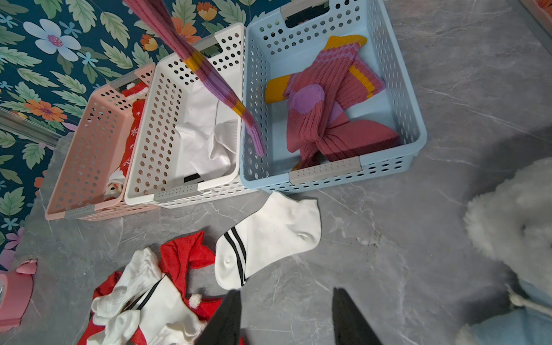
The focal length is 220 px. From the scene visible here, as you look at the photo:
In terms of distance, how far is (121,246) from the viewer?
45.1 cm

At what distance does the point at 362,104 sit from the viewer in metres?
0.345

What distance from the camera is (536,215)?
173 millimetres

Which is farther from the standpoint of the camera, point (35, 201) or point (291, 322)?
point (35, 201)

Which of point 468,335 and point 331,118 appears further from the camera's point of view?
point 331,118

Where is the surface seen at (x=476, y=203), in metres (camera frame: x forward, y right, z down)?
(0.236, 0.215, 0.031)

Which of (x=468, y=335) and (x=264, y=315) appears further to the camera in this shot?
(x=264, y=315)

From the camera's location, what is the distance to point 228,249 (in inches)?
13.74

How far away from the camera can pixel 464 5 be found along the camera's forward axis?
34.0 cm

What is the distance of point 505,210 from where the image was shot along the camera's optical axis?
0.195 metres

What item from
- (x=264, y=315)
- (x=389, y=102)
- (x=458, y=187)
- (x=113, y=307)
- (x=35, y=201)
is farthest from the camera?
(x=35, y=201)

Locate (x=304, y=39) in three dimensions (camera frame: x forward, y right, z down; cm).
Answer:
(41.7, 5.3, -23.1)

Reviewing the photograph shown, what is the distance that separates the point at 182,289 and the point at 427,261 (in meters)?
0.338

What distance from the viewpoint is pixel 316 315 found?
27.2cm

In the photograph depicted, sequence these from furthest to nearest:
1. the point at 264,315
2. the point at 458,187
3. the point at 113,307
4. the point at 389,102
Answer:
the point at 113,307 → the point at 389,102 → the point at 264,315 → the point at 458,187

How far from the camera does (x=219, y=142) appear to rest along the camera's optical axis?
0.383 metres

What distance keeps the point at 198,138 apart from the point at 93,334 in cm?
35.4

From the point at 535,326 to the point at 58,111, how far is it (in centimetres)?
101.2

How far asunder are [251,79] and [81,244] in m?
0.511

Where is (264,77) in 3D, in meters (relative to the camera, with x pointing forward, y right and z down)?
(0.417, -0.021, -0.165)

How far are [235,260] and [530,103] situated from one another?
1.387 feet

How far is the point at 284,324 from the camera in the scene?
0.928ft

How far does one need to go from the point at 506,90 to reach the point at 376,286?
0.281 meters
